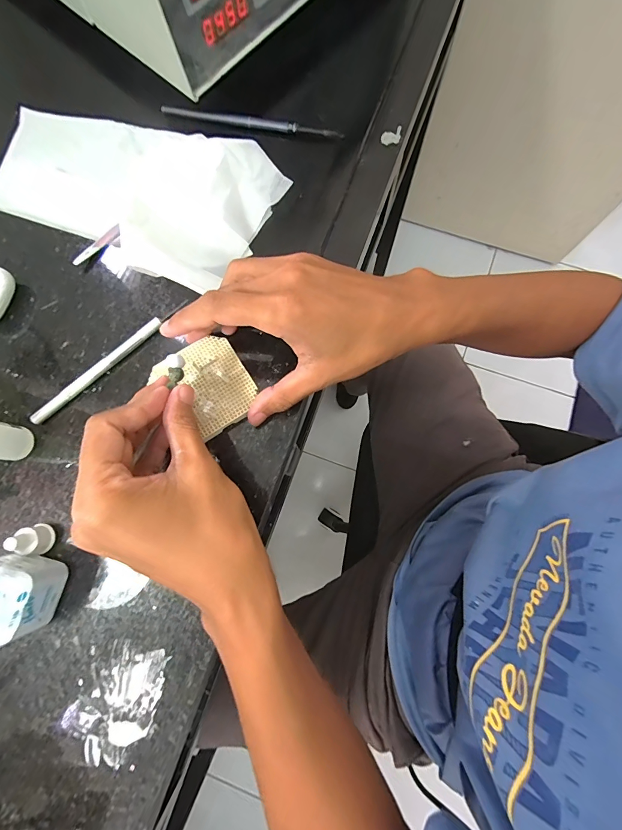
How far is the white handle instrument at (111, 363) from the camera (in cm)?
27.4
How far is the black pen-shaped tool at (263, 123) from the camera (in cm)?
33.3
